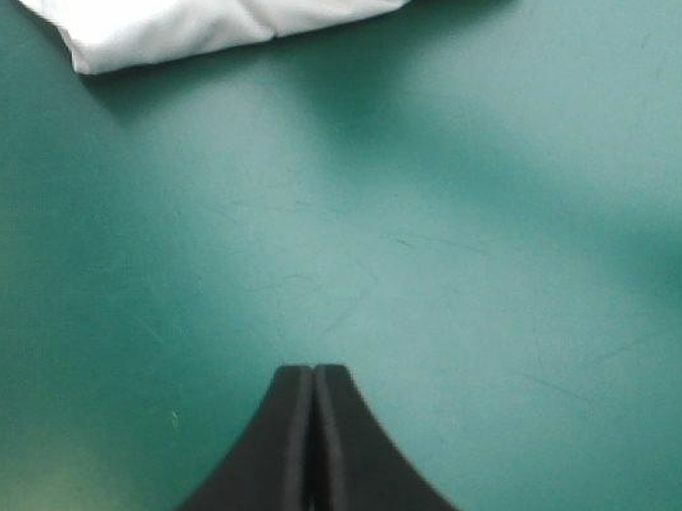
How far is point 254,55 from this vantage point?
14.33 inches

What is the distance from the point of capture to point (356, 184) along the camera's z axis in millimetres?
352

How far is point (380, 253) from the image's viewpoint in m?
0.344

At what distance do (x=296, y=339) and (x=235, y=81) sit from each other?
0.151 metres

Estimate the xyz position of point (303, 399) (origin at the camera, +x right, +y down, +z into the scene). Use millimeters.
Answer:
(-6, 23, 100)

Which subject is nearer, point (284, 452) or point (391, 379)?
point (284, 452)

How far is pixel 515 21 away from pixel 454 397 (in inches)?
8.67

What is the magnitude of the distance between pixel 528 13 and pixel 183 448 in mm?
311

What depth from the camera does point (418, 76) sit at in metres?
0.367

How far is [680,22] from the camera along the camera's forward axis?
1.261ft

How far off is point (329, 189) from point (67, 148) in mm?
147

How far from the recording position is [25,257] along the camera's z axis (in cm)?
33.3

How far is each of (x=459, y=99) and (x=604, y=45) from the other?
9.2 cm

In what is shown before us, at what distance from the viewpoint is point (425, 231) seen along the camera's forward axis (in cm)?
34.8

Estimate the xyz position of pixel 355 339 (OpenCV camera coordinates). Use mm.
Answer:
(7, 44, 334)

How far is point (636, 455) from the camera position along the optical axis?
331 millimetres

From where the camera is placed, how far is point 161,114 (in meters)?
0.353

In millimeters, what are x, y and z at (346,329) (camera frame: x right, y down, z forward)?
(3, 39, 335)

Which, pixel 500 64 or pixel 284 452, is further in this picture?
pixel 500 64

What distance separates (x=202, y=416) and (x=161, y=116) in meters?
0.167

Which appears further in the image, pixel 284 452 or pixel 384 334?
pixel 384 334
